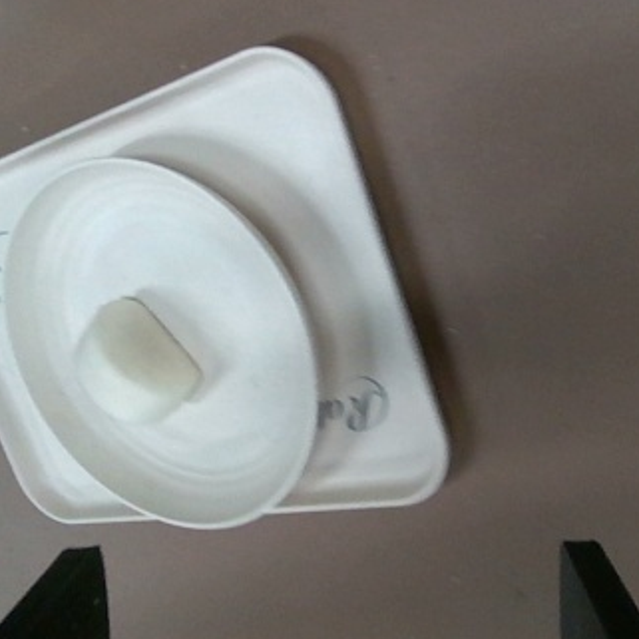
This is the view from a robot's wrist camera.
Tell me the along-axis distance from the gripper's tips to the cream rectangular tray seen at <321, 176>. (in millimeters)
Around 189 millimeters forward.
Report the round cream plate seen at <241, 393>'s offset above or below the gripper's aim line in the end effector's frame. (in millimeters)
It's 29 millimeters down.
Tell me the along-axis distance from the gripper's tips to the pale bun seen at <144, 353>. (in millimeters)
Around 248 millimeters forward.
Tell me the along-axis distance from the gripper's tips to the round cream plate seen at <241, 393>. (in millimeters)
Around 236 millimeters forward.
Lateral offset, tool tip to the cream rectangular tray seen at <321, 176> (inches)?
0.6 inches left.
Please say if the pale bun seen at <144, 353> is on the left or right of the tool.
Left, as far as I can tell.
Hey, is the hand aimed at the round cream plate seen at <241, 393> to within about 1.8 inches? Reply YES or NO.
NO.
